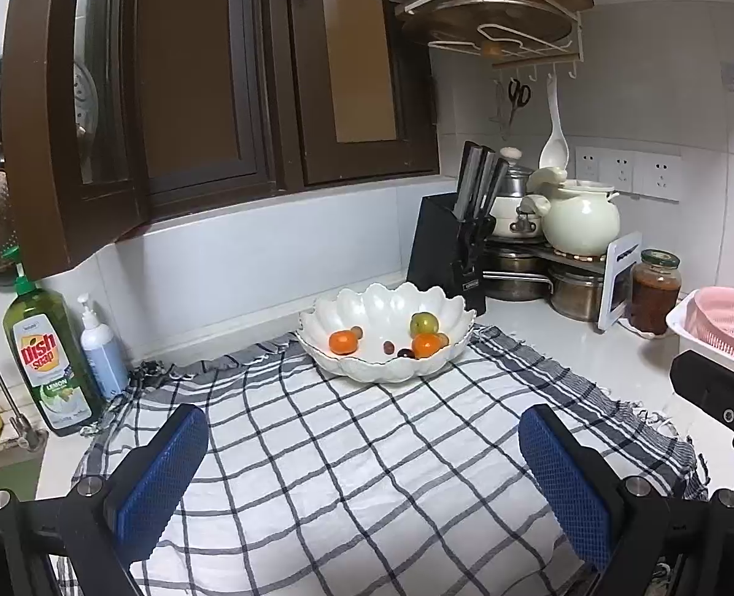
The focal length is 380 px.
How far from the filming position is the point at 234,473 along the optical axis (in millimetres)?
388

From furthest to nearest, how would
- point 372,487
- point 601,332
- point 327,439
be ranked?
point 601,332
point 327,439
point 372,487

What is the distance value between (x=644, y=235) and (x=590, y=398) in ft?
1.396

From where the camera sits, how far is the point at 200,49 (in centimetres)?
60.2

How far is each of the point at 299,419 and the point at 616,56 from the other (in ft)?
2.972

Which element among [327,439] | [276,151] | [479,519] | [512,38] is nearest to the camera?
[479,519]

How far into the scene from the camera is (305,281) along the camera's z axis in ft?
2.369

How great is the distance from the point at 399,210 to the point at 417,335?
11.84 inches

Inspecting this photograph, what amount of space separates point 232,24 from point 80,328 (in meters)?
0.667

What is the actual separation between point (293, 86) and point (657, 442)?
0.842 meters

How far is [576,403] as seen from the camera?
44.3 centimetres

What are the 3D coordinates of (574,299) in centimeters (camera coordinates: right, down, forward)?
(40.2, 0.3, 65.3)

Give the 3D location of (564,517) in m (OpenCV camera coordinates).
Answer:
(0.050, 0.055, 0.074)

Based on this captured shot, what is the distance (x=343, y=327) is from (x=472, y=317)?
236mm

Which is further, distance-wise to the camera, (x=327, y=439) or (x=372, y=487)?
(x=327, y=439)

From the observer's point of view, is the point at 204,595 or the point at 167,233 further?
the point at 167,233

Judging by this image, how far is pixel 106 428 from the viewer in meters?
0.442

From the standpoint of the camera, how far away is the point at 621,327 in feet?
1.999

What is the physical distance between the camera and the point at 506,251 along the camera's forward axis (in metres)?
0.736

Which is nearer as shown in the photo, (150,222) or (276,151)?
(150,222)

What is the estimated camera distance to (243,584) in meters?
0.250

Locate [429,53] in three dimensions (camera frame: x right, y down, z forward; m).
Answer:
(0.156, -0.603, 0.783)

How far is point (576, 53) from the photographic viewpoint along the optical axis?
533 millimetres
